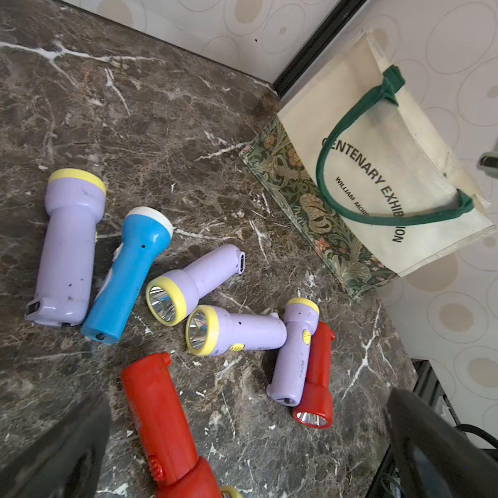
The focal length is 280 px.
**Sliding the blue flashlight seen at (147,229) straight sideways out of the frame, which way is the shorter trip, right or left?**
left

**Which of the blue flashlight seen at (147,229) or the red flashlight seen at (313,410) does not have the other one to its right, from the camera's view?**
the red flashlight

